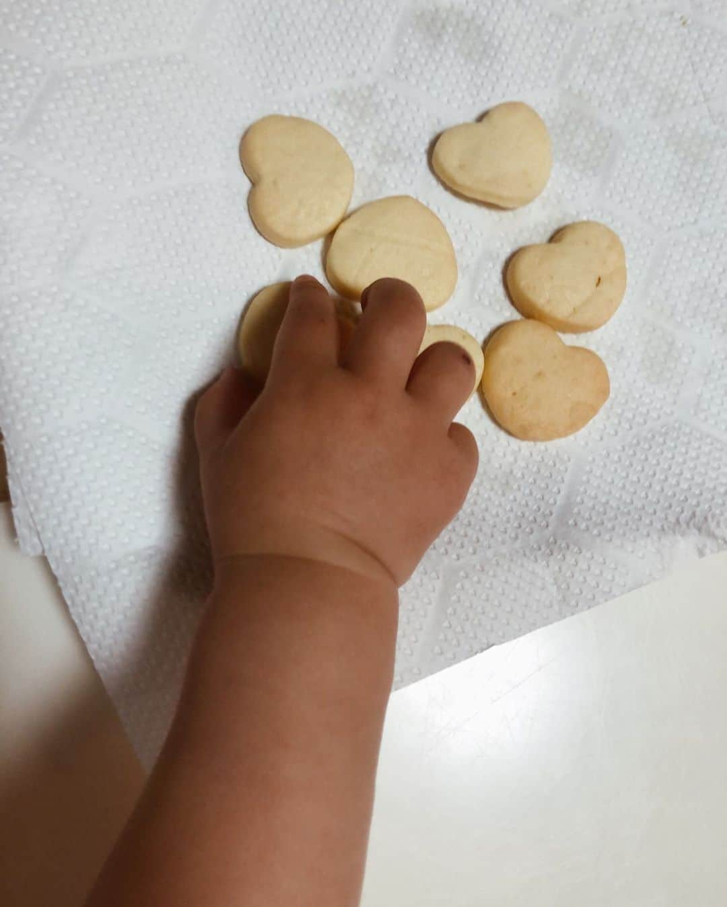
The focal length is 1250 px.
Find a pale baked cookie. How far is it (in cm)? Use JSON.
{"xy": [295, 179], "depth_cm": 37.9}
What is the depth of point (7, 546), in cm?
37.3
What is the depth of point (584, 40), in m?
0.41
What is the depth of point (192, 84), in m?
0.39
